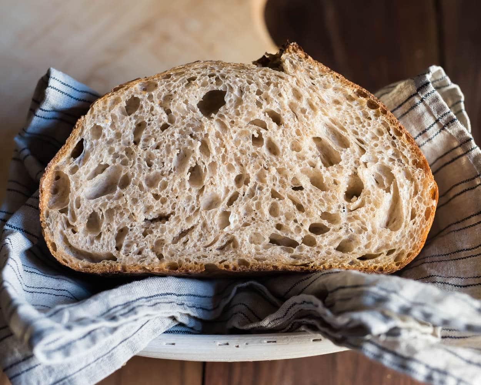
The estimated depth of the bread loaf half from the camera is 12.3 inches.
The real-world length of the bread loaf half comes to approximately 7.1 inches.
